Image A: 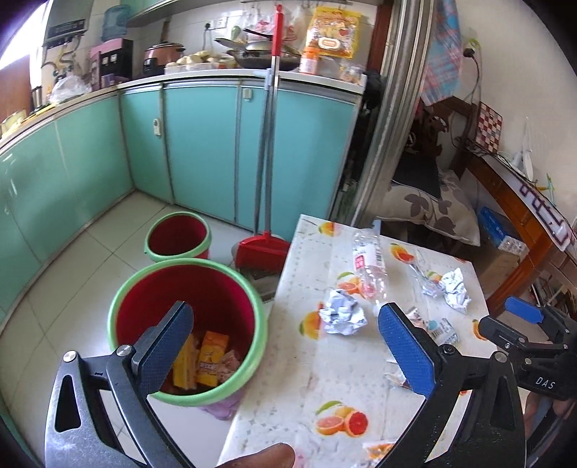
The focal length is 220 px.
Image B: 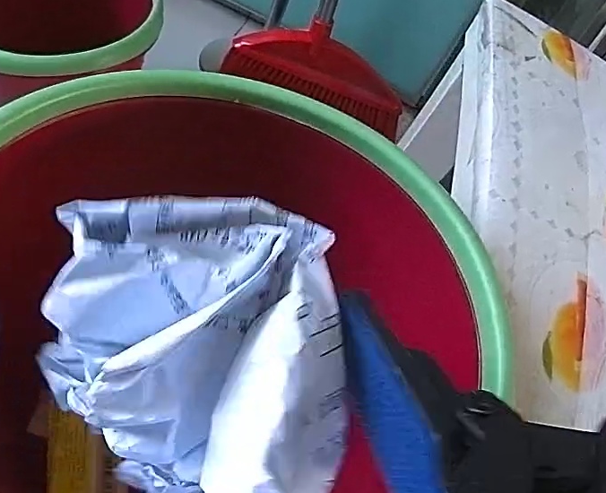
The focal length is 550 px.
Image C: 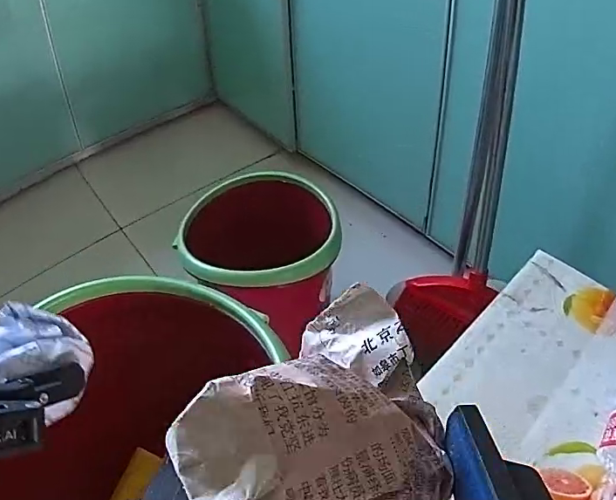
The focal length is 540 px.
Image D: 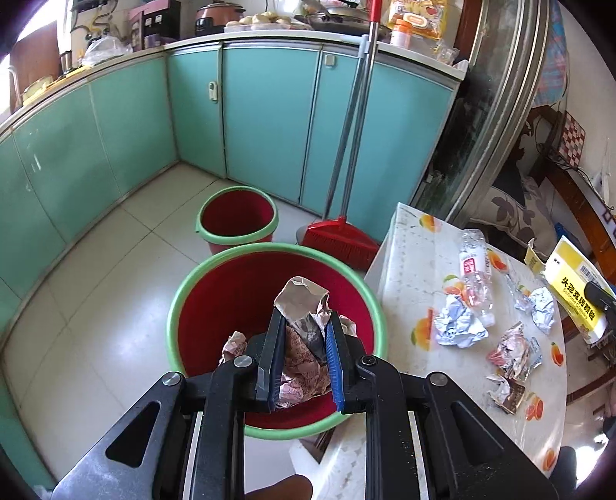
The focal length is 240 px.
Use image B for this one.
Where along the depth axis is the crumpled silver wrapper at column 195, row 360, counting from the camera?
Approximately 11.0 centimetres

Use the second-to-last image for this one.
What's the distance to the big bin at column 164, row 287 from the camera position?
Approximately 41.0 centimetres

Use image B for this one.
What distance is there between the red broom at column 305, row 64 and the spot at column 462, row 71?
Approximately 30.6 centimetres

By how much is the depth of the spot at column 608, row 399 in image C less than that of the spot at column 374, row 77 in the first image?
41.9 centimetres

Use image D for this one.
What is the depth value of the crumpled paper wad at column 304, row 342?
Approximately 10.4 centimetres

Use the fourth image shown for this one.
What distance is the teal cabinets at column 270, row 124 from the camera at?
Approximately 82.2 centimetres

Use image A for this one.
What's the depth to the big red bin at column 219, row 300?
Approximately 41.6 centimetres

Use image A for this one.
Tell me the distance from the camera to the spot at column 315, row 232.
Approximately 50.5 centimetres

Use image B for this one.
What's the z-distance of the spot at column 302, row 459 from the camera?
Approximately 10.5 centimetres

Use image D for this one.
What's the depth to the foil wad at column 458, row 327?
Approximately 25.4 centimetres

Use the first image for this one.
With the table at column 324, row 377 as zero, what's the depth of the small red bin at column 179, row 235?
Approximately 56.3 centimetres

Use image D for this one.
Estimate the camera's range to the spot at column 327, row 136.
Approximately 76.3 centimetres

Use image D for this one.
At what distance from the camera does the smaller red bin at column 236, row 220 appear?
Approximately 82.6 centimetres

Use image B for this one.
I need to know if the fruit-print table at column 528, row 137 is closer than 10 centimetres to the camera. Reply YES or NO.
NO

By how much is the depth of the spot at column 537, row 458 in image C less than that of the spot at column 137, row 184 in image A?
92.2 centimetres

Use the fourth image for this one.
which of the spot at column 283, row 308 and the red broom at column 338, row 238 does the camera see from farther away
The red broom at column 338, row 238

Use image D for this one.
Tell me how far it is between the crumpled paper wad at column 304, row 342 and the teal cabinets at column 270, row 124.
Approximately 91.3 centimetres

